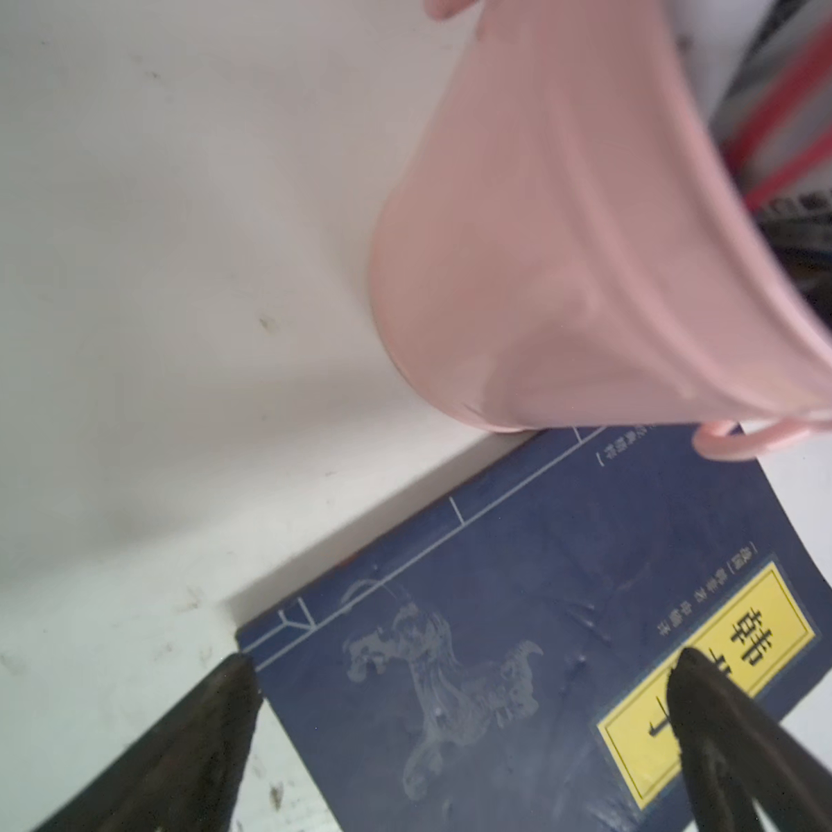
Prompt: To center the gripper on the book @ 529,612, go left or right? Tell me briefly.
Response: Right, as far as I can tell.

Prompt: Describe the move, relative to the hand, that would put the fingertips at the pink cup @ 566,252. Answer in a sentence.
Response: Move 1.3 centimetres to the right, 7.8 centimetres up and 0.3 centimetres forward.

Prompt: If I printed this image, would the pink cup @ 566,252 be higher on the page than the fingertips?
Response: Yes.

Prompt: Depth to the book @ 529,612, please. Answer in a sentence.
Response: The book @ 529,612 sits about 15.0 centimetres away.

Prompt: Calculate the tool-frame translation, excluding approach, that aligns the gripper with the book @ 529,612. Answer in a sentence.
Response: The in-plane displacement from the gripper axis to the book @ 529,612 amounts to 2.0 centimetres to the right and 3.4 centimetres down.

